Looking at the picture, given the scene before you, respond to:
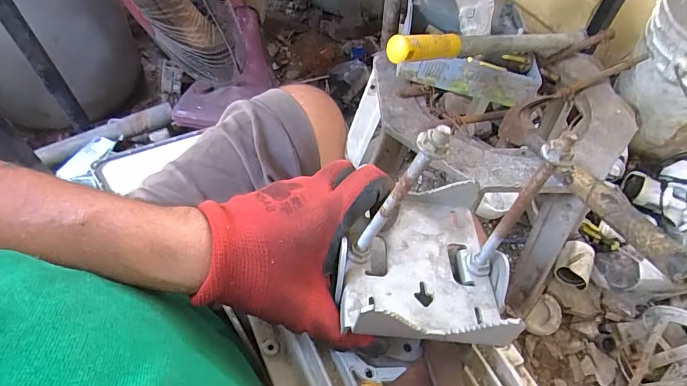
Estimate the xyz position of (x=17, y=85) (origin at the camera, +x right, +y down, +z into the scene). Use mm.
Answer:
(-644, -211, 805)

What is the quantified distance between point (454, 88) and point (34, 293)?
0.595m

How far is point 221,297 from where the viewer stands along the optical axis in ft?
0.791

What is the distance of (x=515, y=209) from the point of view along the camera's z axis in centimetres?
24.8

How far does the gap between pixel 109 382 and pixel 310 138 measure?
0.982ft

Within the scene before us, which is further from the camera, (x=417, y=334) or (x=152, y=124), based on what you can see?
(x=152, y=124)

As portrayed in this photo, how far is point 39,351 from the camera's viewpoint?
164mm

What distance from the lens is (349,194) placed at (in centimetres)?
26.7

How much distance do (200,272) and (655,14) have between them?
110.3 cm

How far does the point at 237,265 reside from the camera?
241 mm

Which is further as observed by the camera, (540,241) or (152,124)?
(152,124)

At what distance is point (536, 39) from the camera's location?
0.644 meters

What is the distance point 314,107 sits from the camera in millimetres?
447

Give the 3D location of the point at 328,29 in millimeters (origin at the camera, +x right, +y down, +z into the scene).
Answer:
(-49, -554, 1380)

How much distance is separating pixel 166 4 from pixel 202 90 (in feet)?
0.764

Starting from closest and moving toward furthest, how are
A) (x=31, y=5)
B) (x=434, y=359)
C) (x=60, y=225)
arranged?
(x=60, y=225), (x=434, y=359), (x=31, y=5)

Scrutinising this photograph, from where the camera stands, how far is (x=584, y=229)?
0.849m

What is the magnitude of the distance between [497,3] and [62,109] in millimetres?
899

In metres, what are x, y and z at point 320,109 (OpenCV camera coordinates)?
(-0.026, -0.091, 0.447)

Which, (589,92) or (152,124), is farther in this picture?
(152,124)

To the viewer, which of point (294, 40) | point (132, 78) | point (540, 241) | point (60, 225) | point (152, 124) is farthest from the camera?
point (294, 40)

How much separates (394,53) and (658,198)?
76.1 centimetres

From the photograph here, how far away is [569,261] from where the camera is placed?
0.797m
